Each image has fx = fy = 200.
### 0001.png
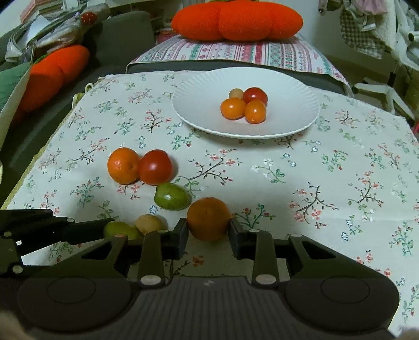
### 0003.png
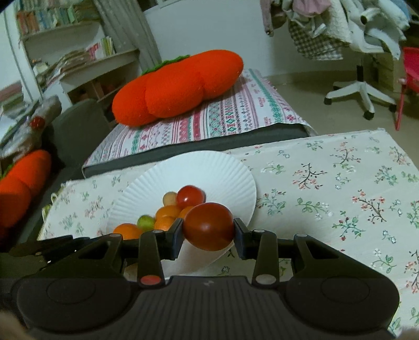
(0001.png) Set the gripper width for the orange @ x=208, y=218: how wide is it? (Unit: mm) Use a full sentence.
To fit around the orange @ x=208, y=218, the fingers should spread 31 millimeters.
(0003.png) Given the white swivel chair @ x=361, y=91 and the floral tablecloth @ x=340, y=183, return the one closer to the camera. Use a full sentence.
When the white swivel chair @ x=361, y=91 and the floral tablecloth @ x=340, y=183 are compared by distance to the camera, the closer is the floral tablecloth.
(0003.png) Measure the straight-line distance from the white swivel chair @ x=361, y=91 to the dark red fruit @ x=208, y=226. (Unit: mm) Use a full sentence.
The distance from the white swivel chair @ x=361, y=91 to the dark red fruit @ x=208, y=226 is 1345 millimeters.
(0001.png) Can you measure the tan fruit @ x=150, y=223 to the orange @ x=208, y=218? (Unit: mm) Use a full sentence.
Measured point to point, the tan fruit @ x=150, y=223 and the orange @ x=208, y=218 are 63 millimeters apart.
